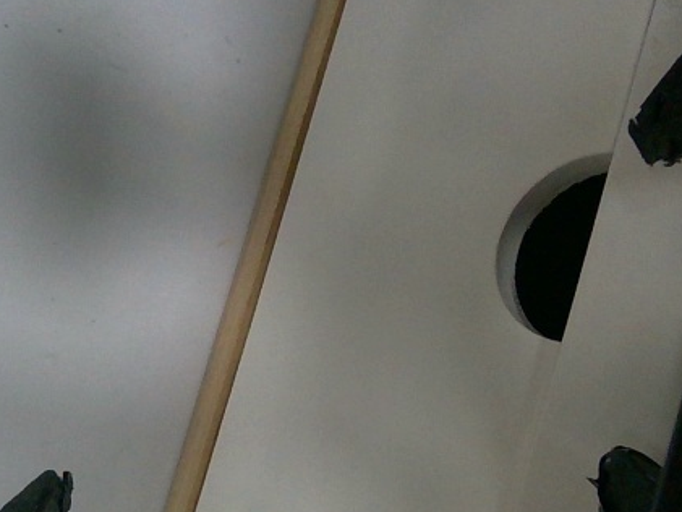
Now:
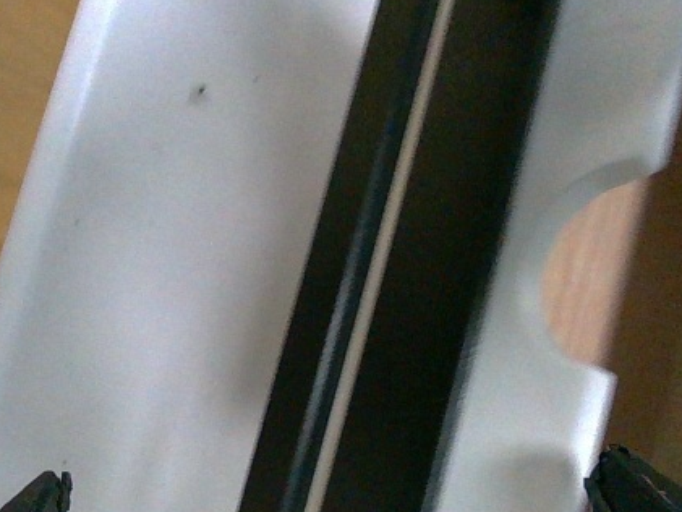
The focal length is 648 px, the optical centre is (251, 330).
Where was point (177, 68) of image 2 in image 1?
out of view
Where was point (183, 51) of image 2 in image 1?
out of view
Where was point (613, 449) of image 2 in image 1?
on the gripper
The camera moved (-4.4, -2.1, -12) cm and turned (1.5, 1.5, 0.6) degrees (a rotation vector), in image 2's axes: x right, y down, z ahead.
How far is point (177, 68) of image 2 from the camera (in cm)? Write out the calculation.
In image 1: out of view, so can't triangulate
Depth ≈ 28.4 cm
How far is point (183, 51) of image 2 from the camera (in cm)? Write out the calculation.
In image 1: out of view, so can't triangulate
Depth ≈ 28.5 cm
